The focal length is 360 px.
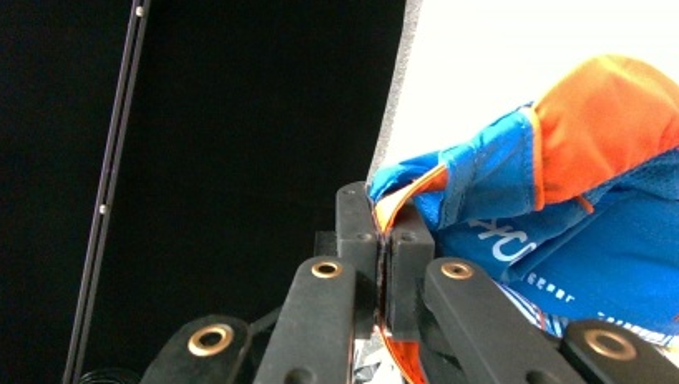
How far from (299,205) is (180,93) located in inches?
20.00

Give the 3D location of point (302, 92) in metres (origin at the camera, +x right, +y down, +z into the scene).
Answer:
(-0.117, -0.317, 1.146)

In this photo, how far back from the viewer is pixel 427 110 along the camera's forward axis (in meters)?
0.557

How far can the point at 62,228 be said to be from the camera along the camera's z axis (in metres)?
0.999

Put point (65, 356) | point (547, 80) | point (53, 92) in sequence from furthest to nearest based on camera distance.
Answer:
point (65, 356) → point (53, 92) → point (547, 80)

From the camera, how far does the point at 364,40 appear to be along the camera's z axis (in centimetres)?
116.8

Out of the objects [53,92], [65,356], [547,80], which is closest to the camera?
[547,80]

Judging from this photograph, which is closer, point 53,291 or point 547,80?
point 547,80

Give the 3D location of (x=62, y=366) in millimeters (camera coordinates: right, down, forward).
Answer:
(-847, 533, 1095)

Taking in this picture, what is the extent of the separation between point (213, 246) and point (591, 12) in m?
1.123

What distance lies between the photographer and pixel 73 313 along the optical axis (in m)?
1.066

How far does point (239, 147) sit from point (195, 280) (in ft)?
1.541

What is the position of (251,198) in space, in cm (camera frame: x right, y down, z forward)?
(-29.0, 2.2, 118.7)

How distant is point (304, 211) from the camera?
49.66 inches

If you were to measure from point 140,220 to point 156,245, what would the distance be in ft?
0.312

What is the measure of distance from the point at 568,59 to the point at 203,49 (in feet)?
3.087

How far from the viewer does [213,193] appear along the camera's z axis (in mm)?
1141

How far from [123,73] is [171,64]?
0.413 feet

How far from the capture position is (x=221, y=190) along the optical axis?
3.759 ft

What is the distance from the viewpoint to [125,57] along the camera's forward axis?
949 millimetres

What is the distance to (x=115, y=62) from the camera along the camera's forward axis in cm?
95.1

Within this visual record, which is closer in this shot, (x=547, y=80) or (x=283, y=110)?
(x=547, y=80)

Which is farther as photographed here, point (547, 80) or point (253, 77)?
point (253, 77)
